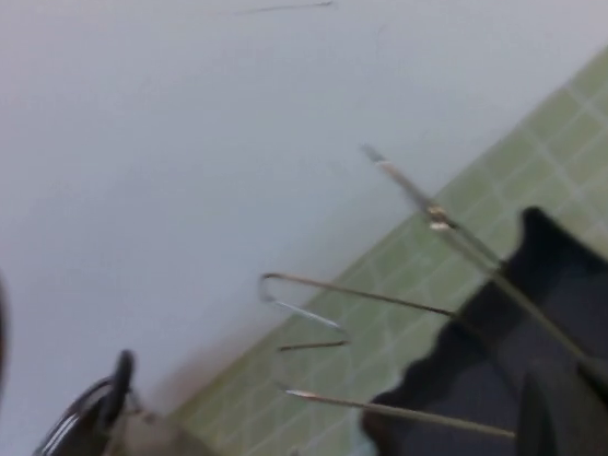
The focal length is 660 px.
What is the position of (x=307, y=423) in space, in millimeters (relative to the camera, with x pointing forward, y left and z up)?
(572, -3, -169)

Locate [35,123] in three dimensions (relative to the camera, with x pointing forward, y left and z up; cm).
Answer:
(58.6, 23.5, 9.2)

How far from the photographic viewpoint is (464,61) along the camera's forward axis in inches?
23.39

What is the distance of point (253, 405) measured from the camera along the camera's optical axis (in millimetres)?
662

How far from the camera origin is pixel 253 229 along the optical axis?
2.225 ft

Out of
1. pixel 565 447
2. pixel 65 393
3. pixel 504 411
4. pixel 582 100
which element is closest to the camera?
pixel 565 447

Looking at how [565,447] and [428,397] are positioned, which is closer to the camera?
[565,447]

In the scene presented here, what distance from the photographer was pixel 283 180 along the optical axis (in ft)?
2.138

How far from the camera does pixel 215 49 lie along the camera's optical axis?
56.9 cm

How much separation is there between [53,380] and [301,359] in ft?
1.018

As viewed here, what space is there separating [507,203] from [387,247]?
14.0 centimetres

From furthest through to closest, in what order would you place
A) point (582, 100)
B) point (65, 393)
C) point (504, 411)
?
point (65, 393), point (582, 100), point (504, 411)

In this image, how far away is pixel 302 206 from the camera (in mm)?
669

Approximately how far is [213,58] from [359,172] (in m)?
0.178

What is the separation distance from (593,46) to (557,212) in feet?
0.631

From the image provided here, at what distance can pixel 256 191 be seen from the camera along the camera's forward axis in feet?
2.150

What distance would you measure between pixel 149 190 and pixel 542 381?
0.566 metres

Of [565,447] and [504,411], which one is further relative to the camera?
[504,411]

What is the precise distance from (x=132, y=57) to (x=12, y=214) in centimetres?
20.1

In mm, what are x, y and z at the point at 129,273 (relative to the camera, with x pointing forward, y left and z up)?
(689, 181, -48)

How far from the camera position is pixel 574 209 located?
0.485 metres

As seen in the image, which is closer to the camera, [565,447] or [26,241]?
[565,447]

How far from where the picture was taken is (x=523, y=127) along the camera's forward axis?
0.600 m
